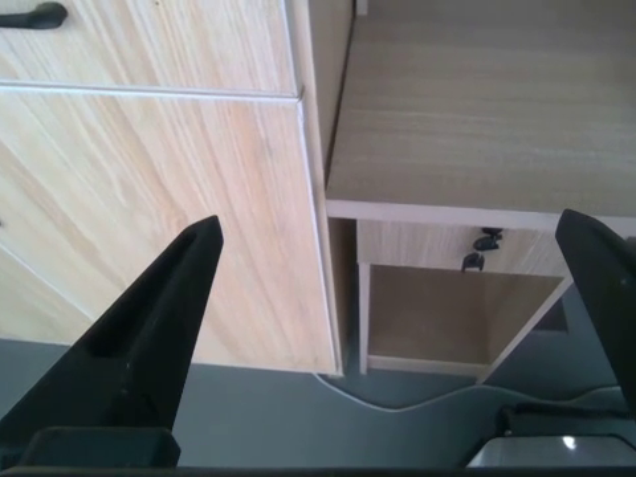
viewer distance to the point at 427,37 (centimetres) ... 56.8
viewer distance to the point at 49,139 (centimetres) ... 42.3
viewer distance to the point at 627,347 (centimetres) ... 9.3
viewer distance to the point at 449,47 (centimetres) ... 55.5
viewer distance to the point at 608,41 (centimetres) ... 54.6
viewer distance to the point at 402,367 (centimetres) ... 100.1
